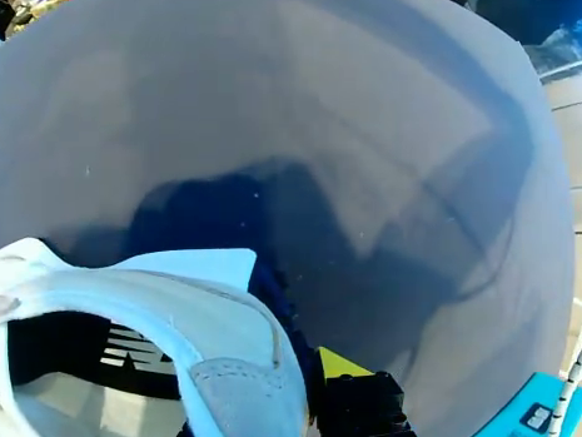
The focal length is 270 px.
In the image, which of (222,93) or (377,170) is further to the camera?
(377,170)

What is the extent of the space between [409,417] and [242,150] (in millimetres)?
272

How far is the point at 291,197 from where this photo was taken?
0.167m

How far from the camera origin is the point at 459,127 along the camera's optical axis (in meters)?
0.216

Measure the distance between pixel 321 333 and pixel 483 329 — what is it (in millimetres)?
195

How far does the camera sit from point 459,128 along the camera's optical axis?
0.216 metres

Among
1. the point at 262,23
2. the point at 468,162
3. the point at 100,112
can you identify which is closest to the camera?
the point at 100,112

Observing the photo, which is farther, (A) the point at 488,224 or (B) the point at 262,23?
(A) the point at 488,224

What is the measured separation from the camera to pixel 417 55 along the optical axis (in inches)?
8.29

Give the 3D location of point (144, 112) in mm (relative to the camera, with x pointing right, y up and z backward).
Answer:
(-97, 74, -148)

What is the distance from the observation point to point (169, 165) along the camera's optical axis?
15.0 cm

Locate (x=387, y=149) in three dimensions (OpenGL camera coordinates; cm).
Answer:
(7.3, 5.4, -18.9)

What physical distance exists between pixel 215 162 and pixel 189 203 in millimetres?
30

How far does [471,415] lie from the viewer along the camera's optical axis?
0.204 meters

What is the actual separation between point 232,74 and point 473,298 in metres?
0.285

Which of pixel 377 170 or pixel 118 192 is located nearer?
pixel 118 192

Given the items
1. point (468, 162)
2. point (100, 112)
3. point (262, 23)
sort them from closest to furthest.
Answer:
point (100, 112)
point (262, 23)
point (468, 162)

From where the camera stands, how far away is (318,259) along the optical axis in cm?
16.9

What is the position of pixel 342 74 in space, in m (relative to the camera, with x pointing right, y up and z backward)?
(0.039, 0.115, -0.185)

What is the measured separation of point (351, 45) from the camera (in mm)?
190

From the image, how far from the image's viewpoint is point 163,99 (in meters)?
0.151

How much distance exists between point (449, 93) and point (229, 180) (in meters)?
0.236

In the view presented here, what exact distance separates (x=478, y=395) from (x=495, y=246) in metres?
0.186
